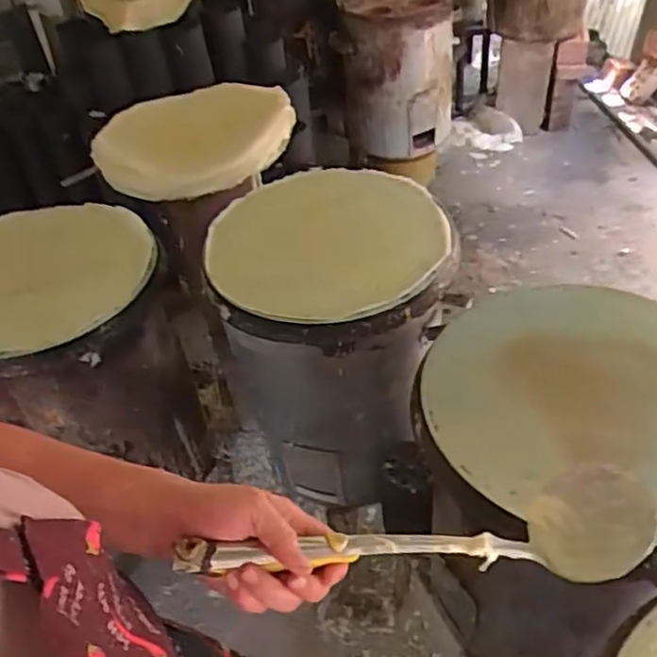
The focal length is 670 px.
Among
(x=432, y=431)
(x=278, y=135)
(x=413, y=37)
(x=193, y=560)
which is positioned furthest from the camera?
(x=413, y=37)

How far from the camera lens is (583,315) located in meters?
0.898

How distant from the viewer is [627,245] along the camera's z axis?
232.1 centimetres

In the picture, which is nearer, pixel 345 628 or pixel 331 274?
pixel 331 274

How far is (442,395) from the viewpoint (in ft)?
2.736

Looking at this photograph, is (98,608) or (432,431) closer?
(98,608)

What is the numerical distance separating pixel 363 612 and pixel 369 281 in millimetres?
770

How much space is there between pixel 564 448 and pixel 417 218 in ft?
1.492

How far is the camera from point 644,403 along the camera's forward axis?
787mm

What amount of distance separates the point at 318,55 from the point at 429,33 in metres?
0.451

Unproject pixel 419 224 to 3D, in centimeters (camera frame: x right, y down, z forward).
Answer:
(14.4, -16.4, 106.1)

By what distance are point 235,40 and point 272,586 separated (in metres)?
1.675

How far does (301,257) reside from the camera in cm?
119.4

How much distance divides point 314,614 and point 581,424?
0.901 m

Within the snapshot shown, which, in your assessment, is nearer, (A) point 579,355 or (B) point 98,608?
(B) point 98,608

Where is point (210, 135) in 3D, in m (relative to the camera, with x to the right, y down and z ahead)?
(-0.248, -0.407, 1.419)

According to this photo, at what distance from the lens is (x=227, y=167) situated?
4.300 ft

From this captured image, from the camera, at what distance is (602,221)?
239.5 cm

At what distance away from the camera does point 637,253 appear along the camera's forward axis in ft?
7.514

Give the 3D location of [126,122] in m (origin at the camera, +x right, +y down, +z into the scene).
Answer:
(-0.445, -0.453, 1.478)

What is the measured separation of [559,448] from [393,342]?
0.319m

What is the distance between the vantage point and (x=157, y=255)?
1135 millimetres

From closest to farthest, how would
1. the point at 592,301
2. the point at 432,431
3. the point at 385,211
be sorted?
1. the point at 432,431
2. the point at 592,301
3. the point at 385,211
